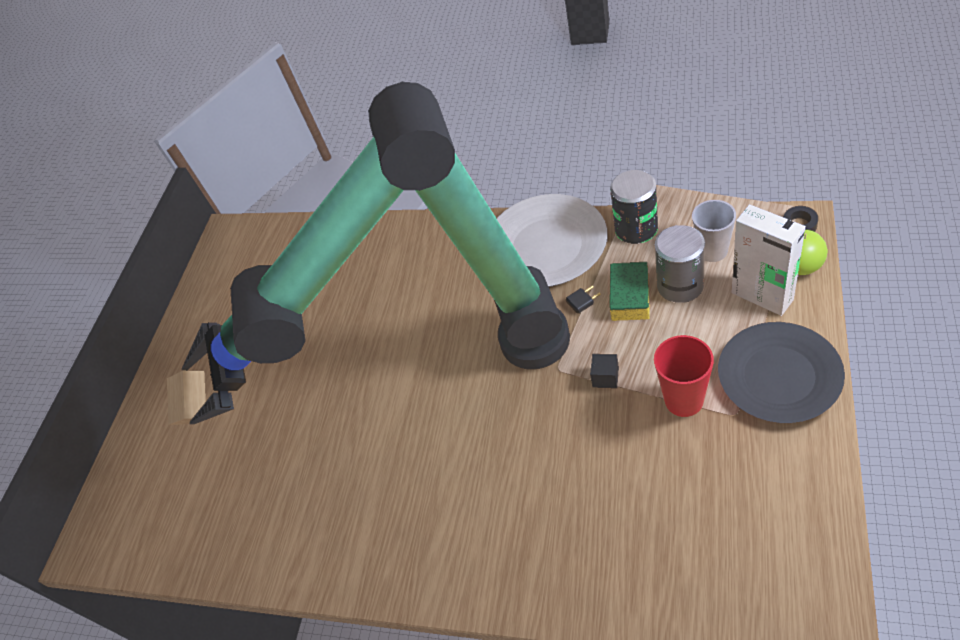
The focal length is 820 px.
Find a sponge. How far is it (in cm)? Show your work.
Position in the image: (629, 291)
Opposite edges: (610, 291), (648, 290)
Span in the image = sqrt((648 - 610)^2 + (291 - 290)^2) = 38 px
Actual span ≈ 5.9 cm
Depth = focal length * actual span / span in the image = 820 * 5.9 / 38 = 127.3 cm
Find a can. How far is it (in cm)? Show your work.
Position in the image: (680, 263)
Opposite edges: (680, 225), (680, 302)
Span in the image = 302 - 225 = 77 px
Actual span ≈ 12.3 cm
Depth = focal length * actual span / span in the image = 820 * 12.3 / 77 = 131.0 cm
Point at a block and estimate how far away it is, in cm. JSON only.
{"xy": [604, 371], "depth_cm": 121.8}
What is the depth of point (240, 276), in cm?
104.0
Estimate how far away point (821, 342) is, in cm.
119.7
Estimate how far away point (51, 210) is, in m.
3.33
